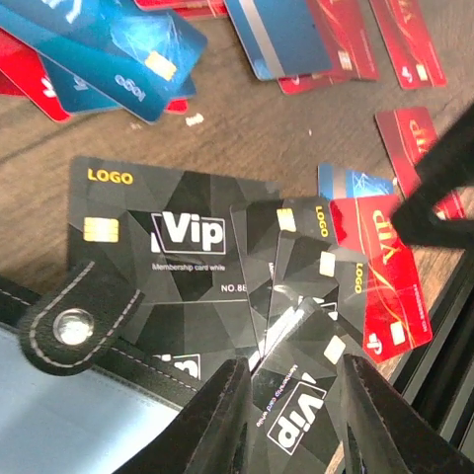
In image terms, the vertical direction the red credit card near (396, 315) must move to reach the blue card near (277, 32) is up.
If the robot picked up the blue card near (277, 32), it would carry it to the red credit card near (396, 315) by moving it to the right in the frame.
